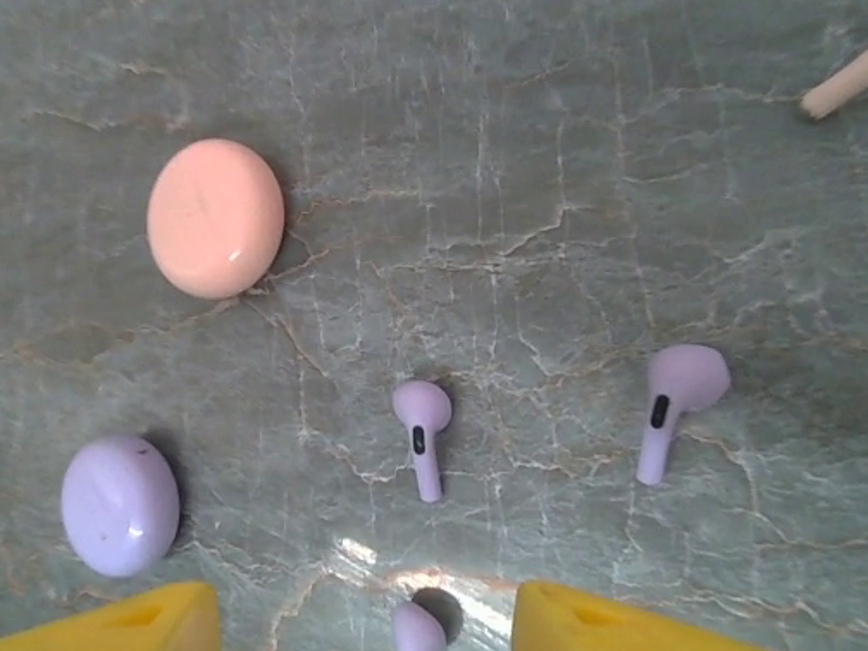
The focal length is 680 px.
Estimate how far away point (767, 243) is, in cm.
14.5
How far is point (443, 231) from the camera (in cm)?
18.5
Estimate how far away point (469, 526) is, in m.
0.181
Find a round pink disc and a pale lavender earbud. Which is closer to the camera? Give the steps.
Round pink disc: at (216, 200), depth ≈ 20.1 cm
Pale lavender earbud: at (688, 376), depth ≈ 14.3 cm
Comparison: 14.3 < 20.1
Closer: pale lavender earbud
